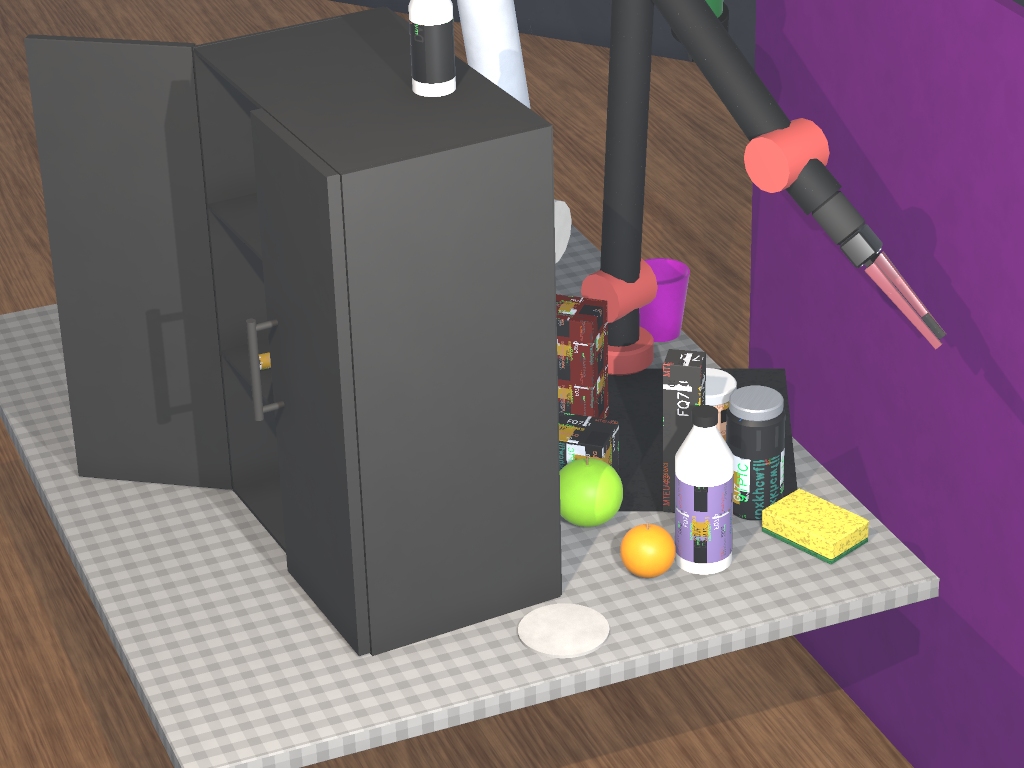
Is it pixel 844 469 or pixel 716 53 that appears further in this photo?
pixel 844 469

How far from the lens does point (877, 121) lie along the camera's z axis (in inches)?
142.21

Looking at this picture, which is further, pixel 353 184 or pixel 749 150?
pixel 749 150

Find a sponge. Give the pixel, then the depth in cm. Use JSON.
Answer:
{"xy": [815, 526], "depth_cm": 302.0}

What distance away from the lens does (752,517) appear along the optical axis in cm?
308.3

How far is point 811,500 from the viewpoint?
3.070 m

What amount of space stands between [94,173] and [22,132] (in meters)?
3.255

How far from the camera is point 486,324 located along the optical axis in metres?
2.748

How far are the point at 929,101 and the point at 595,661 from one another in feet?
3.390

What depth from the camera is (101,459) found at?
126.07 inches

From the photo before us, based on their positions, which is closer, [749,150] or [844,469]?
[749,150]

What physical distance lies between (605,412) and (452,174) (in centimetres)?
73.0

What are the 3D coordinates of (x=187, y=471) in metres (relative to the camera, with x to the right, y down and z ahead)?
(-0.400, 0.108, 3.184)

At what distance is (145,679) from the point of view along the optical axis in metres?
2.841

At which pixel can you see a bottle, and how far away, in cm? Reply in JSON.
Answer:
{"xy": [704, 497], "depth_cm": 294.4}

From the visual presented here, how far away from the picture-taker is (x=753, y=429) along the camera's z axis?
302.5 centimetres

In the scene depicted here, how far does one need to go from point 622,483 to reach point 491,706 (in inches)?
18.24

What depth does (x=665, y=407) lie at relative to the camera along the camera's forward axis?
3.043 m

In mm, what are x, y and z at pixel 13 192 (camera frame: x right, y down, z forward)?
(-1132, -435, 5869)
